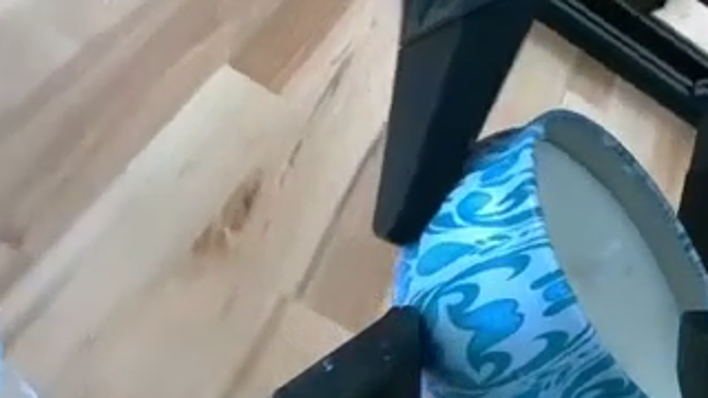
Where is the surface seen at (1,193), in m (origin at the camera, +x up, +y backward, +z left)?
(0.002, -0.324, 0.142)

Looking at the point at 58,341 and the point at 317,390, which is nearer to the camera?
the point at 317,390

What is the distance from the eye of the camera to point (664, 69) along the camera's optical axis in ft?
1.745

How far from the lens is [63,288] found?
0.310 m

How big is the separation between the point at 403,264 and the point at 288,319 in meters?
0.225

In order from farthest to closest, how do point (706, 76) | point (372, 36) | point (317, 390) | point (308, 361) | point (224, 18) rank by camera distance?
point (706, 76) → point (372, 36) → point (224, 18) → point (308, 361) → point (317, 390)

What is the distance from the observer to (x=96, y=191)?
0.339 metres

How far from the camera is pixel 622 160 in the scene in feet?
0.443

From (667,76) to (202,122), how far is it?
1.167 feet

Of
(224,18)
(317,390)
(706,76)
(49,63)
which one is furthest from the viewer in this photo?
(706,76)

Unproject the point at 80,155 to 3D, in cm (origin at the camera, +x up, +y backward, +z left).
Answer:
(1.9, -34.5, 11.9)

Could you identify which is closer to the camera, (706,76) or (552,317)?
(552,317)

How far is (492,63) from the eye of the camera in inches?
4.42

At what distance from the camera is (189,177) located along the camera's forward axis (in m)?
0.357

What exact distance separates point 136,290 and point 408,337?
0.247 meters

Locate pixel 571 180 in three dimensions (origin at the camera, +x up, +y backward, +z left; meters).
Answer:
(0.004, -0.133, -0.042)

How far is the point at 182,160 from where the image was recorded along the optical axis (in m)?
0.362

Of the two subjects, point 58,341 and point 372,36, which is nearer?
point 58,341

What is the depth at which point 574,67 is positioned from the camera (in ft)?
1.699

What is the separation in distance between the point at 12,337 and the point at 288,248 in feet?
0.385

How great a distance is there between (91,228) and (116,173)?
0.030 m

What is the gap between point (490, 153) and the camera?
0.116 m

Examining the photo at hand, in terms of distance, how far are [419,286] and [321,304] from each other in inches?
9.35
